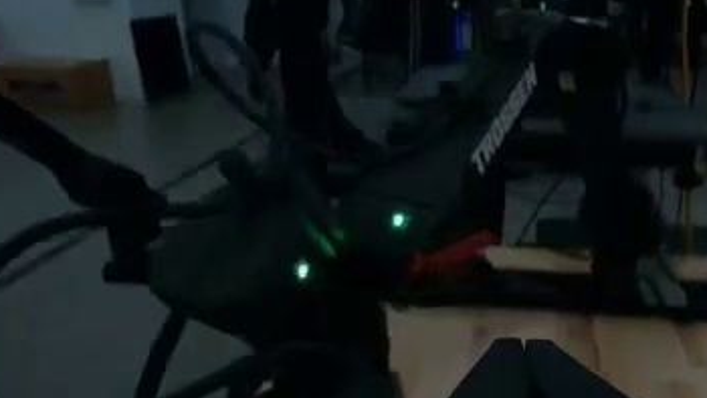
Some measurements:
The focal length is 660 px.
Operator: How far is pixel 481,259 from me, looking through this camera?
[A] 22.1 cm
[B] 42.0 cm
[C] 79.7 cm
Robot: C
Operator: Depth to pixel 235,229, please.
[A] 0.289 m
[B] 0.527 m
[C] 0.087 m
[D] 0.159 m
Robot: A
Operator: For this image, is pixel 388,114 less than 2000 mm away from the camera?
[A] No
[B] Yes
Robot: B
